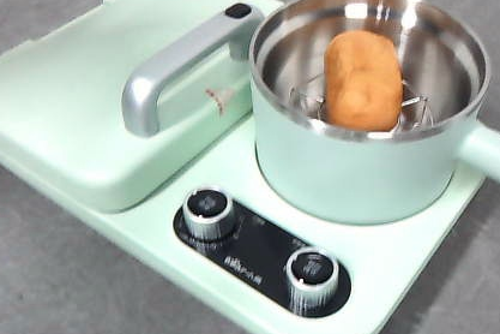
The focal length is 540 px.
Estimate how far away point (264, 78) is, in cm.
35.8
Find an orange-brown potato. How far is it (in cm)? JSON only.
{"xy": [362, 79], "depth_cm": 34.7}
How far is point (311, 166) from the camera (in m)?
0.343
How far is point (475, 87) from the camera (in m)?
0.352
